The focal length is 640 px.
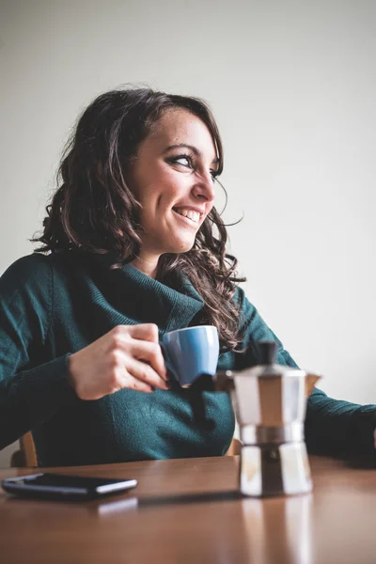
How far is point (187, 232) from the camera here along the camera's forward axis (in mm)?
1512

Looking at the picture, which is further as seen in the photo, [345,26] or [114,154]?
[345,26]

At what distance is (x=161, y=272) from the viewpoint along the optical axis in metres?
1.62

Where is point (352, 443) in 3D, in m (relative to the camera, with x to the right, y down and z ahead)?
(0.31, 0.30, 1.18)

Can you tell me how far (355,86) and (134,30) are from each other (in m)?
0.87

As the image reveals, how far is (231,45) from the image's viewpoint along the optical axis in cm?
242

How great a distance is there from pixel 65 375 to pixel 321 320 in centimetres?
150

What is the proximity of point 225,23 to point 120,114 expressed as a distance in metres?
1.05

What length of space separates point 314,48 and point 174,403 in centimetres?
167

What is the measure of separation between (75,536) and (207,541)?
0.44 feet

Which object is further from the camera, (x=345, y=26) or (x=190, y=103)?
(x=345, y=26)

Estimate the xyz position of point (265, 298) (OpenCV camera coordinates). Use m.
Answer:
(0.29, 0.06, 2.34)

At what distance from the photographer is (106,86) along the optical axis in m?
2.32

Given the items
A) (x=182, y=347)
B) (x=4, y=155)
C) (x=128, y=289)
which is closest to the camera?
(x=182, y=347)

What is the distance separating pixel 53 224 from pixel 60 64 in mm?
1004

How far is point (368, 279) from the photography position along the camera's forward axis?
2410 millimetres

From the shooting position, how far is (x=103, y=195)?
1553 millimetres

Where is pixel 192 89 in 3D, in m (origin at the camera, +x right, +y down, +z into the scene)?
(0.02, -0.71, 2.37)

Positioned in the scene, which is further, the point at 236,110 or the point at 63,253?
the point at 236,110

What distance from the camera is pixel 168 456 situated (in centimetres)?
134

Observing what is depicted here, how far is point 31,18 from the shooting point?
7.71ft

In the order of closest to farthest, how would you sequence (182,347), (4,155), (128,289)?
1. (182,347)
2. (128,289)
3. (4,155)

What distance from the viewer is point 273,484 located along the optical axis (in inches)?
30.4
